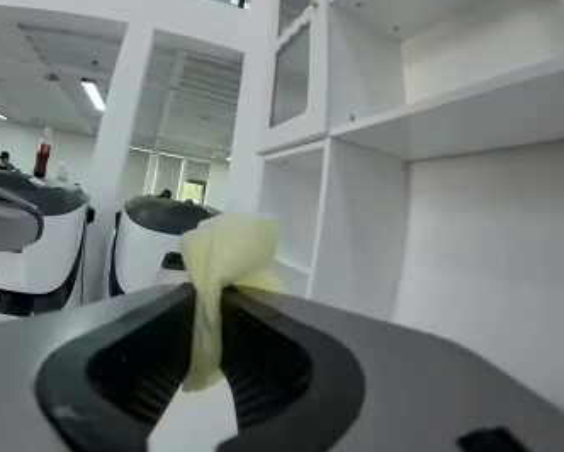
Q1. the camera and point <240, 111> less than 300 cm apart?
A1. Yes.

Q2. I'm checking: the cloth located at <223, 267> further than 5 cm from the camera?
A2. Yes.

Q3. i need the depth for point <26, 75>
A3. 192.5 cm.

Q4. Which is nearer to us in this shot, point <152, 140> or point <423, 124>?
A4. Point <423, 124>.

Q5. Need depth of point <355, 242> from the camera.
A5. 52.8 cm.

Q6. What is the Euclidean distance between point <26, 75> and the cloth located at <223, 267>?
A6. 428.5 cm.

